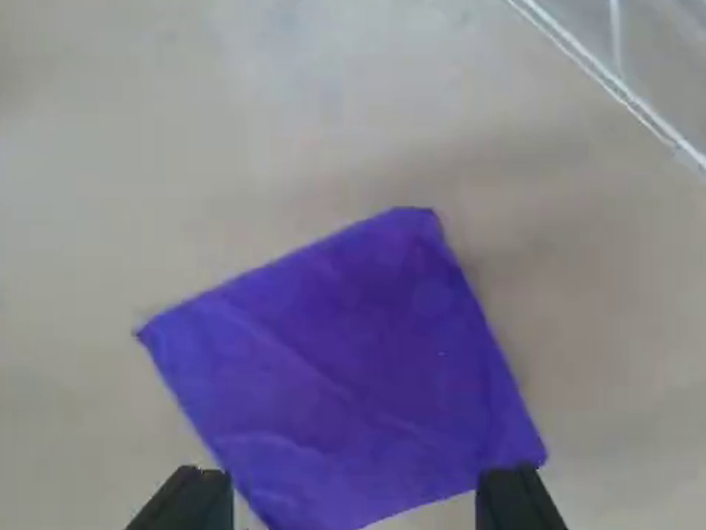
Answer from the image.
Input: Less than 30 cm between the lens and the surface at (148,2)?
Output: no
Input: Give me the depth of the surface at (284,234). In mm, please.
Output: 481
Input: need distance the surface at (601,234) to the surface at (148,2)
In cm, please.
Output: 39.0
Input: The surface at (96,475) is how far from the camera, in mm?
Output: 571
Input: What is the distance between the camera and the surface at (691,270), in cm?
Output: 46.3
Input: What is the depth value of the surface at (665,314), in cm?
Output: 47.7
